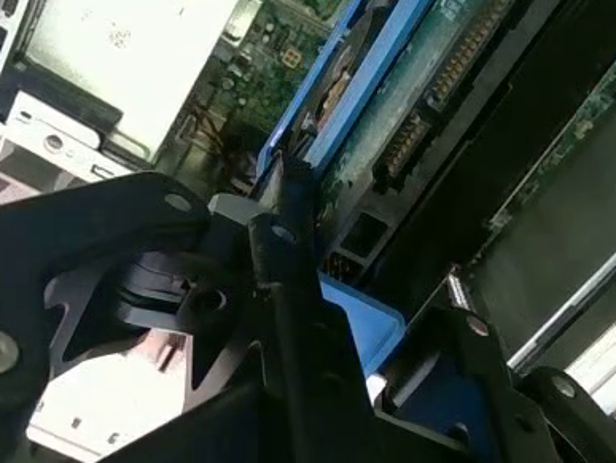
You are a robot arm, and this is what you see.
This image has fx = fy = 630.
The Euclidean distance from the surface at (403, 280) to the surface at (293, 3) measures 32.6 cm.
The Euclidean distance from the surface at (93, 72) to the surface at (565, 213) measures 30.5 cm.
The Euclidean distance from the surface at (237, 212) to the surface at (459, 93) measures 5.0 cm.
